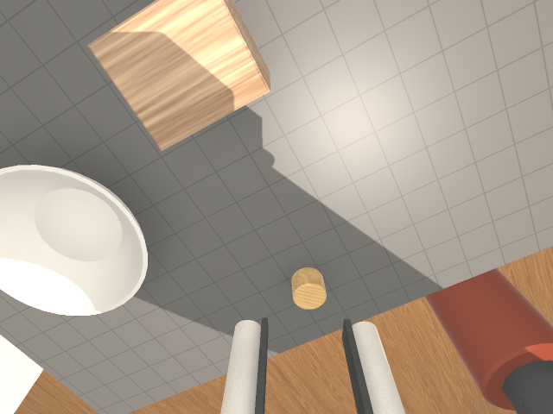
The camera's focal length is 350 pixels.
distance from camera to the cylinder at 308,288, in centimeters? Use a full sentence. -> The range from the camera to the cylinder at 308,288 is 25.9 cm.
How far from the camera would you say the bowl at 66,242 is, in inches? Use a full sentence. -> In this image, the depth of the bowl at 66,242 is roughly 10.2 in.
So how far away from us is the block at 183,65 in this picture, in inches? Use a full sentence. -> The block at 183,65 lies at roughly 5.4 in from the camera.
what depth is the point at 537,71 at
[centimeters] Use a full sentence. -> The point at 537,71 lies at roughly 21.3 cm from the camera.
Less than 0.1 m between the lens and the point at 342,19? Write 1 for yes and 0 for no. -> 0
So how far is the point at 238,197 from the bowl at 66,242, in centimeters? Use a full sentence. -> From the point at 238,197 to the bowl at 66,242 it is 13.3 cm.
